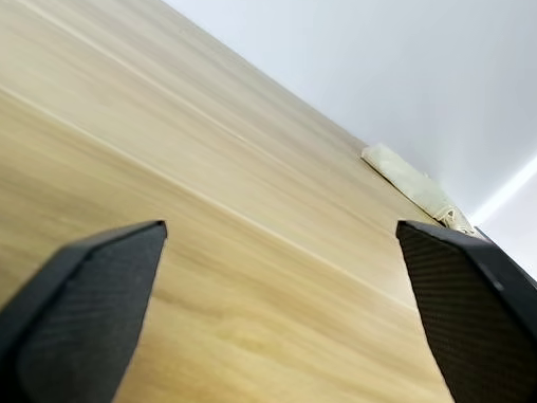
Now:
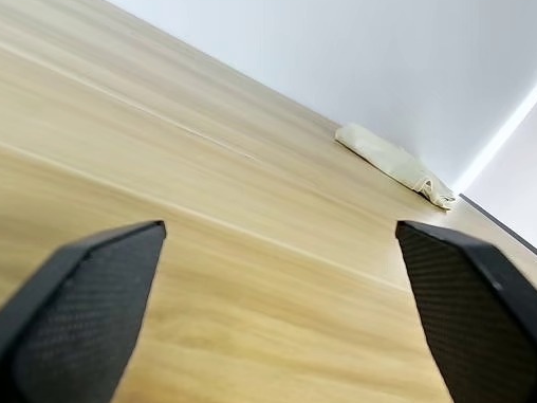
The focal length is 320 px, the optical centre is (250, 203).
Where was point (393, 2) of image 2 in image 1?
[439, 34]
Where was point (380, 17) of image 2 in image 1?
[423, 47]
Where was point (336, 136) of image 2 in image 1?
[363, 155]
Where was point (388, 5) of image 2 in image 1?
[433, 37]
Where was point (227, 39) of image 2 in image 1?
[269, 50]
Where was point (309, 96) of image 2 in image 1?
[341, 116]
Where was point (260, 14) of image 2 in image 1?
[305, 29]
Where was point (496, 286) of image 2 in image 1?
on the gripper
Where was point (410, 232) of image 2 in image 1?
on the gripper
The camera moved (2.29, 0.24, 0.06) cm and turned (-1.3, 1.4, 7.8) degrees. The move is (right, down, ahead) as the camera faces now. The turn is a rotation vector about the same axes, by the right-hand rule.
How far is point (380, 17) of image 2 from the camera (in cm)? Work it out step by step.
Same point in image 1: (423, 47)
Lens distortion: small
Without the rotation = (423, 47) rotated by (1.3, -1.4, -7.8) degrees = (392, 18)
Parallax in x = 392 − 380 = 12 px
Pixels from centre = 392 − 250 = 142 px
Depth = (focal length × move right − pixels from centre × move ahead) ÷ parallax = (320 × 2.29 − 142 × 0.06) ÷ 12 = (732.8 − 8.52) ÷ 12 = 724.28 ÷ 12 = 60.4 cm
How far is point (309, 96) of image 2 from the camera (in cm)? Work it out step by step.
Same point in image 1: (341, 116)
Lens distortion: small
Without the rotation = (341, 116) rotated by (1.3, -1.4, -7.8) degrees = (320, 98)
Parallax in x = 320 − 309 = 11 px
Pixels from centre = 320 − 250 = 70 px
Depth = (focal length × move right − pixels from centre × move ahead) ÷ parallax = (320 × 2.29 − 70 × 0.06) ÷ 11 = (732.8 − 4.2) ÷ 11 = 728.6 ÷ 11 = 66.2 cm
